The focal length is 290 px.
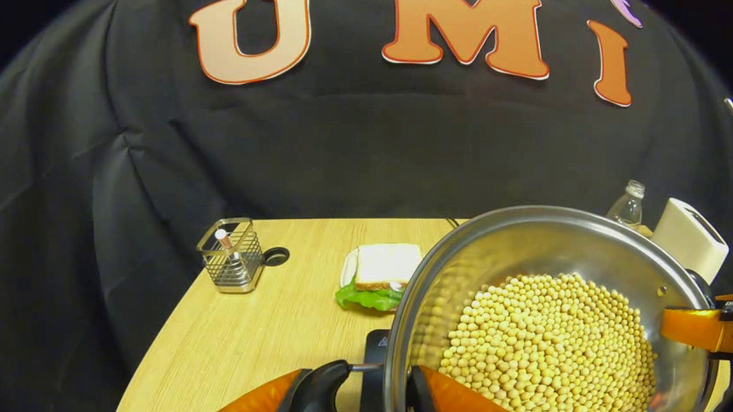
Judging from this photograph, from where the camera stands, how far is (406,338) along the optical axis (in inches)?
4.51

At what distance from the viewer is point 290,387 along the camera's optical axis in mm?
97

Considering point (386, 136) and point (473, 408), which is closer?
point (473, 408)

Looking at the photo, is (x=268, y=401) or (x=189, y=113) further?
(x=189, y=113)

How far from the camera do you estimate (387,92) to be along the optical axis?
40.2 cm

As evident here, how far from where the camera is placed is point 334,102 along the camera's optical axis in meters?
0.417

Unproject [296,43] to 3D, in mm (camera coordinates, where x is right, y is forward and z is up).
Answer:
(-104, 369, 303)

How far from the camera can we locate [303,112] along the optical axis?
0.430m

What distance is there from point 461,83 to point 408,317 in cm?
40.3

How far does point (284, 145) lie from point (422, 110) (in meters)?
0.241

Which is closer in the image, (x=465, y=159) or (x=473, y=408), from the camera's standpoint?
(x=473, y=408)

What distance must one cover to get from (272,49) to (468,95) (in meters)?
0.321

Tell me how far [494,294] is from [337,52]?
412 millimetres

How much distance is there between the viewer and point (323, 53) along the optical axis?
0.370 m

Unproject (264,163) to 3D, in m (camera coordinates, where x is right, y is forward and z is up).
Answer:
(-0.186, 0.489, 0.095)

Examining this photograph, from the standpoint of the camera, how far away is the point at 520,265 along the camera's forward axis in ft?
0.629

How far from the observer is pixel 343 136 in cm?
45.0

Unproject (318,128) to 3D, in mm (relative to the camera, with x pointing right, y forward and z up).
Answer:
(-77, 444, 148)

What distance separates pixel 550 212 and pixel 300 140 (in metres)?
0.397

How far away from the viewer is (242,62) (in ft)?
1.261

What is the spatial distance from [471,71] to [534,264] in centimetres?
34.1
